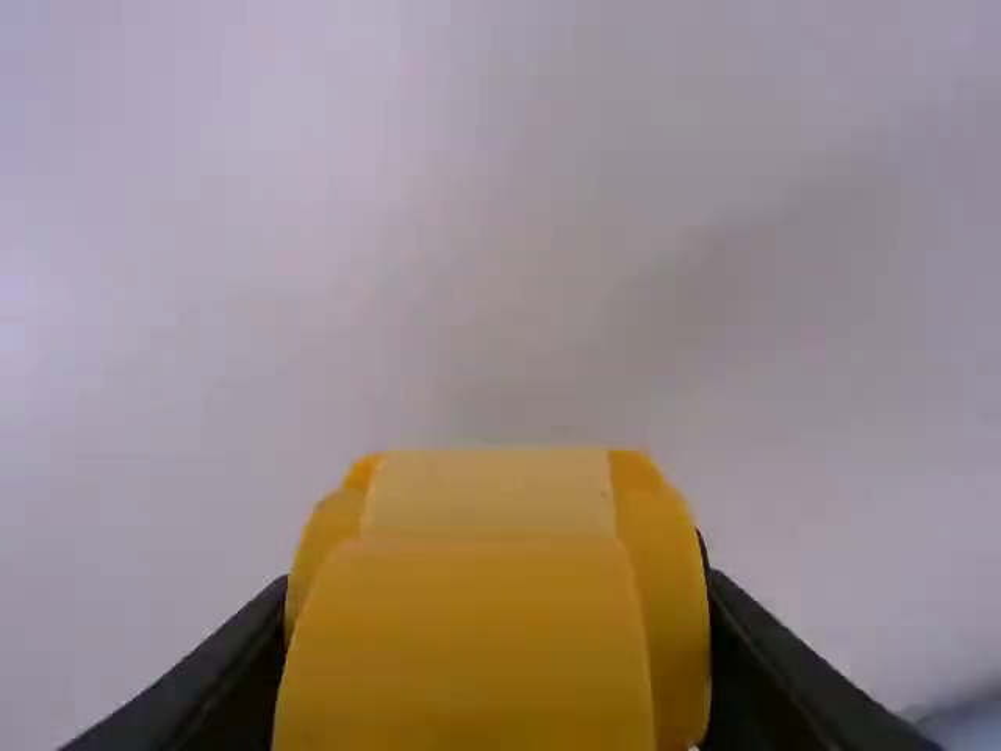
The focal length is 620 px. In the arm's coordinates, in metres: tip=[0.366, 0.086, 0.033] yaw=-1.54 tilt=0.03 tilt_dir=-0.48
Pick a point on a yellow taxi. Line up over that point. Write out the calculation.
Yellow taxi: at (470, 626)
Spot straight below the gripper: (502, 409)
Gap right in the picture ≈ -0.004 m
Gap up in the picture ≈ 0.025 m, ignoring height (the point only appears below the landing spot because of the viewpoint)
Picture right, in the arm's axes = (cos(yaw), sin(yaw)) = (cos(-1.54), sin(-1.54)) = (0.031, -1.000)
Picture up, in the arm's axes = (-sin(yaw), cos(yaw)) = (1.000, 0.031)
Move = gap right · picture right + gap up · picture up = -0.004 · (0.031, -1.000) + 0.025 · (1.000, 0.031) = (0.025, 0.005) m
Goal = tip + move = (0.366, 0.086) + (0.025, 0.005) = (0.391, 0.091) m
Distance to move = √(0.025² + 0.005²) = 0.025 m
Lined up to begin with (within 0.02 m)? 0.025 ≥ 0.02, so no
